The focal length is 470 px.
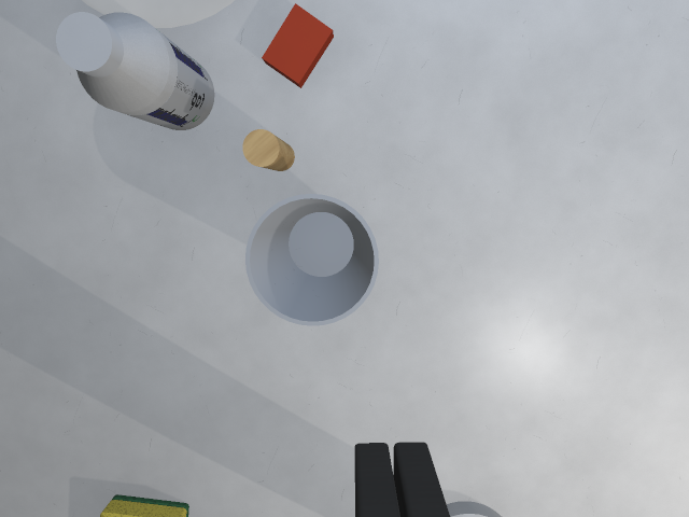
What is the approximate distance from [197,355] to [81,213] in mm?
157

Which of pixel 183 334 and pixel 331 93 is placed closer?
pixel 331 93

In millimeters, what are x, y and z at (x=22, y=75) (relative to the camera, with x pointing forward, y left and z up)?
(389, 264, 150)

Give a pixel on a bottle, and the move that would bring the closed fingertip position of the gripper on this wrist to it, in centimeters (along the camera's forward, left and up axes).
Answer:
[136, 69], offset (17.7, 13.1, 15.7)

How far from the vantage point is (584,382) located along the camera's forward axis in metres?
0.42

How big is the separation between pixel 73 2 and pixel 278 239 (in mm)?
252

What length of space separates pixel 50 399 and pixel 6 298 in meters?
0.10

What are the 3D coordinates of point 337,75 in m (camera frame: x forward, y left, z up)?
(0.384, 0.006, 0.148)

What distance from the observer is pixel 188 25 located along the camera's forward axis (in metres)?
0.38

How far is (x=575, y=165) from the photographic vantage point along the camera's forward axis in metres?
0.39

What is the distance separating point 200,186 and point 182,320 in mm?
118

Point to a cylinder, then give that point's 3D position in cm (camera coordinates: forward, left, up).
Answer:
(267, 151), at (31.2, 5.1, 7.0)

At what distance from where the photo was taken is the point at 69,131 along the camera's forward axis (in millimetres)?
394

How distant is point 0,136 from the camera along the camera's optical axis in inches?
15.59

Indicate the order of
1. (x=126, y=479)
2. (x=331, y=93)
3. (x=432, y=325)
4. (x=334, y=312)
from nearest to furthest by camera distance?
1. (x=334, y=312)
2. (x=331, y=93)
3. (x=432, y=325)
4. (x=126, y=479)

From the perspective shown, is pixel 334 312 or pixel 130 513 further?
pixel 130 513

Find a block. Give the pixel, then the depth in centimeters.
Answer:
(298, 45), 36.4 centimeters

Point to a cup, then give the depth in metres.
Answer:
[311,260], 0.403 metres

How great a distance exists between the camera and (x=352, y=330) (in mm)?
415

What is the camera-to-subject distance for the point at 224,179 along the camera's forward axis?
15.67 inches

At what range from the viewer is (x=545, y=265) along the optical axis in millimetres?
404
